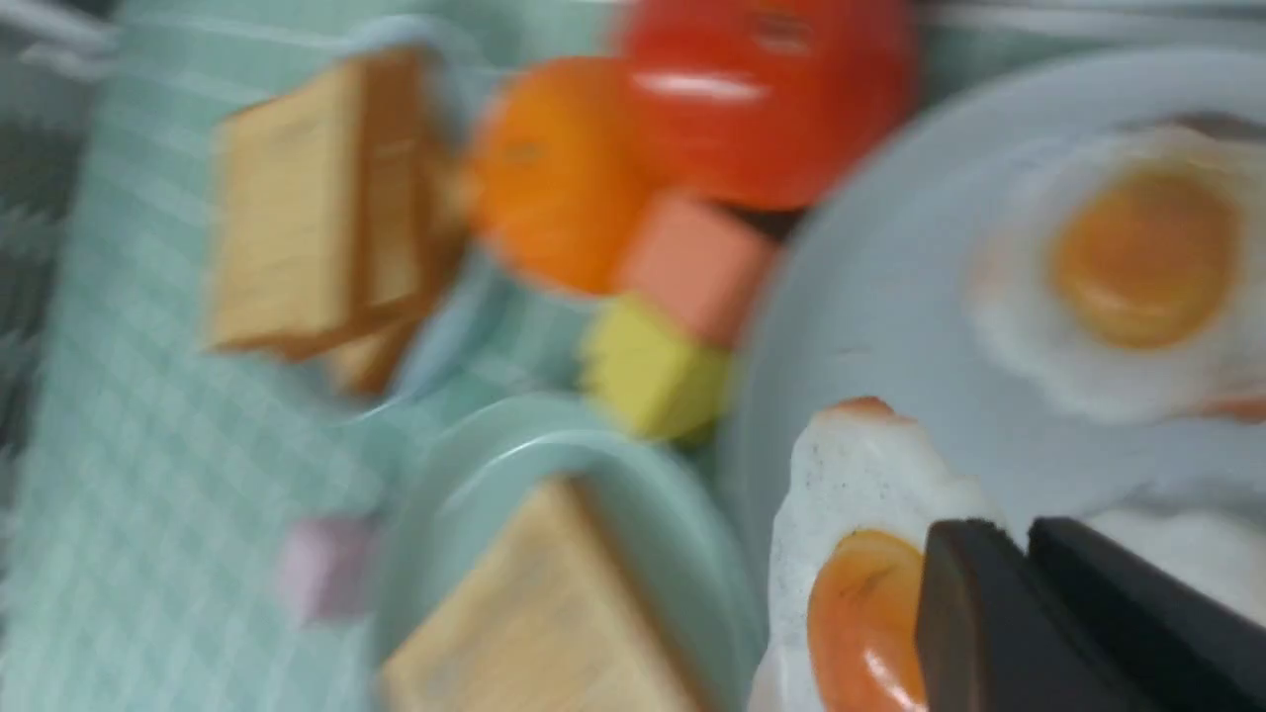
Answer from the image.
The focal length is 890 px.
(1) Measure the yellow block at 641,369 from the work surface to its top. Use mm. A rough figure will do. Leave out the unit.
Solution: 38
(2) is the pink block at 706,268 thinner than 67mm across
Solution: yep
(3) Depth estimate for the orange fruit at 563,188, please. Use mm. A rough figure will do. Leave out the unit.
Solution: 274
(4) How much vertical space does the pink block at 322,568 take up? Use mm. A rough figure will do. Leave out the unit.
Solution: 37
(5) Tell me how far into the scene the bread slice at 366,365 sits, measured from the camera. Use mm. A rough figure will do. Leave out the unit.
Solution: 396
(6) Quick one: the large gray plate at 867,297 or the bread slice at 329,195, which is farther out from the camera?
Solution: bread slice
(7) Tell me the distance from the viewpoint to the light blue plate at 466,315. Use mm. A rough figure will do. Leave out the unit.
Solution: 362
